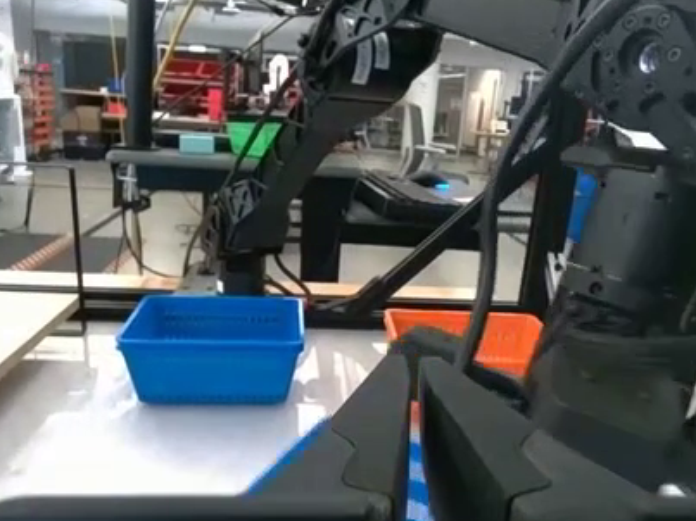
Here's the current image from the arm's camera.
the orange basket at x=510, y=337 camera range - 22.6in
the blue basket at x=211, y=347 breadth - 5.6in
straight-line distance the blue basket at x=211, y=347 to the orange basket at x=510, y=337 - 11.8in
the blue basket at x=211, y=347 distance from lens - 17.6in
